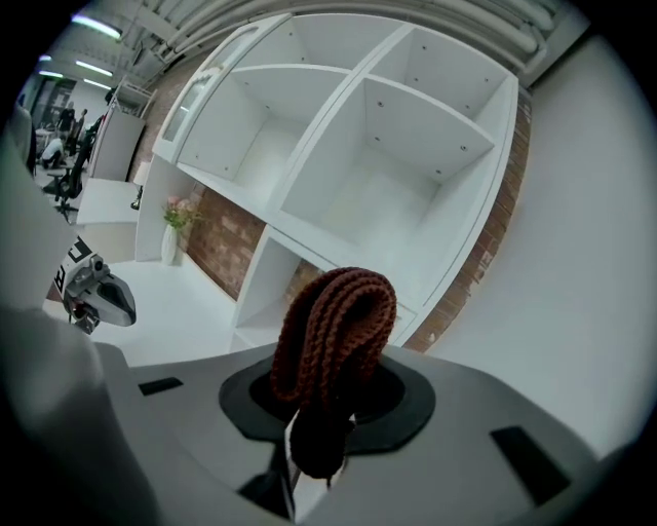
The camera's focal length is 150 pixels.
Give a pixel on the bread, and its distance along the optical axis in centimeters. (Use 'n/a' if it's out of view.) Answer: n/a
What's the distance to the point at (282, 235) from the camera position, in centimeters? Number only. Answer: 24.9
Where in the image can you see the folded dark red knitted cloth? (Use 'n/a' if it's out of view.) Answer: (335, 327)
